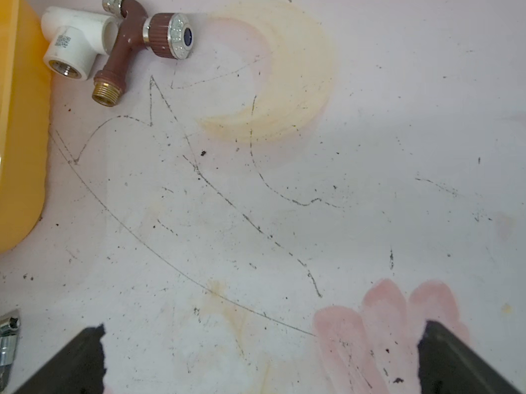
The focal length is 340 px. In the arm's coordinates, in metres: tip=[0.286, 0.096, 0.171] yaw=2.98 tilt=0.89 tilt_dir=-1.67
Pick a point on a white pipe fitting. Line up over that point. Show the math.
White pipe fitting: pixel (81, 31)
Where the gripper would land: (277, 325)
Error right in the picture ≈ -0.171 m
Error up in the picture ≈ 0.223 m
Picture right, in the arm's axes = (cos(yaw), sin(yaw)) = (cos(2.98), sin(2.98)) = (-0.987, 0.161)
Picture up, in the arm's axes = (-sin(yaw), cos(yaw)) = (-0.161, -0.987)
Move = error right * picture right + error up * picture up = -0.171 * (-0.987, 0.161) + 0.223 * (-0.161, -0.987) = (0.133, -0.248) m
Goal = tip + move = (0.286, 0.096) + (0.133, -0.248) = (0.419, -0.152) m
Length of the move = sqrt(0.133^2 + (-0.248)^2) = 0.281 m
Already lined up (within 0.02 m)? 0.281 >= 0.02, so no
